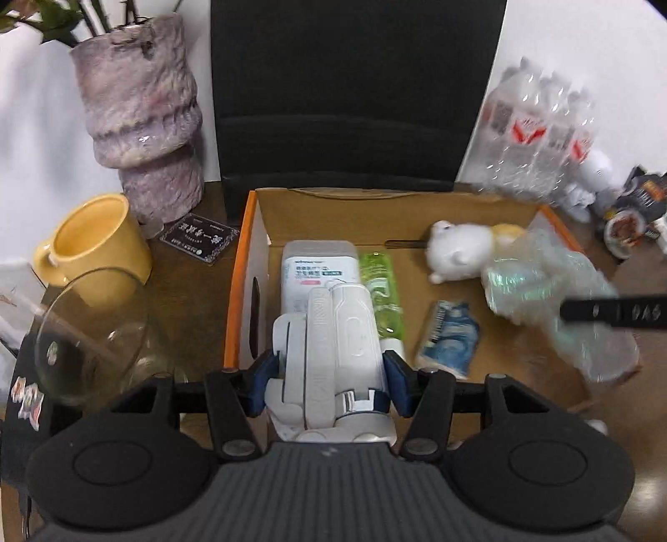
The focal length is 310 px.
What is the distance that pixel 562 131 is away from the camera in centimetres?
32.4

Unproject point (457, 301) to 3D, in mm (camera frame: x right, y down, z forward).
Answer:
(121, 20, 284)

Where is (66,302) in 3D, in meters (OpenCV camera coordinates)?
(-0.170, 0.014, 0.145)

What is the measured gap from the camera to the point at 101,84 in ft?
0.578

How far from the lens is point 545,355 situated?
0.244 m

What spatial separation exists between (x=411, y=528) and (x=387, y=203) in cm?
27.2

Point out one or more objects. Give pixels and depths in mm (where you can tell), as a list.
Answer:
- open cardboard box [246,267]: 209 mm
- plush toy [458,250]: 270 mm
- white gadget [329,355]: 143 mm
- tabletop [187,284]: 280 mm
- yellow mug [91,246]

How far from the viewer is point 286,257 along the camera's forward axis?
0.818ft

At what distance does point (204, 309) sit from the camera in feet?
0.860

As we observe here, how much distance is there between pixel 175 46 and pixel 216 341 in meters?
0.275

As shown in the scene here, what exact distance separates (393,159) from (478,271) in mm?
138

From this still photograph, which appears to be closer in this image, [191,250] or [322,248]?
[322,248]

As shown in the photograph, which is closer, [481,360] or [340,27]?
[340,27]

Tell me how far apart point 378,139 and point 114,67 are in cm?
25.9

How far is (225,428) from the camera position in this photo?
0.067 meters

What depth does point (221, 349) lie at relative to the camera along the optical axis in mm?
239

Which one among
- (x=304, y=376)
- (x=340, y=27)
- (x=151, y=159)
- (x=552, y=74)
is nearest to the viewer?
(x=304, y=376)

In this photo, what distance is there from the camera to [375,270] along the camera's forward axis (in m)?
0.270
